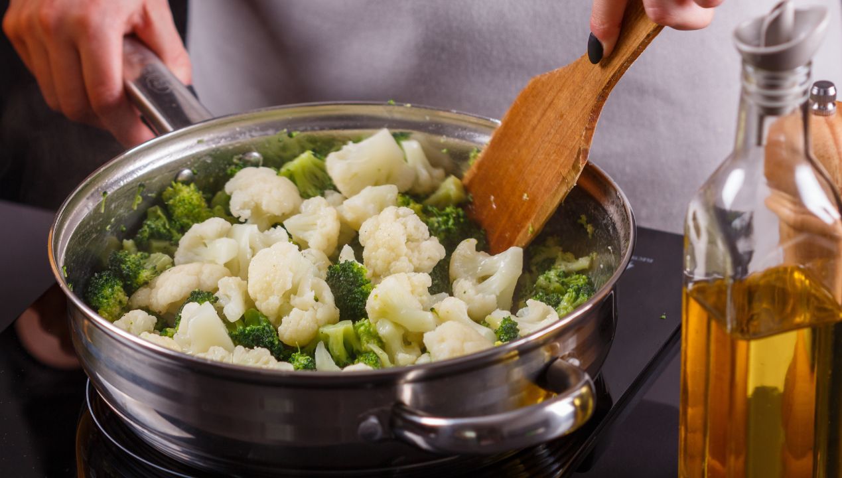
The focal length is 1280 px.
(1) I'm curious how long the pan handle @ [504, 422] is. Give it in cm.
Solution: Around 8.5 cm long.
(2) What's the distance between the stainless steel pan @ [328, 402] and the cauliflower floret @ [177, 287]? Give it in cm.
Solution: About 17.3 cm, straight-line.
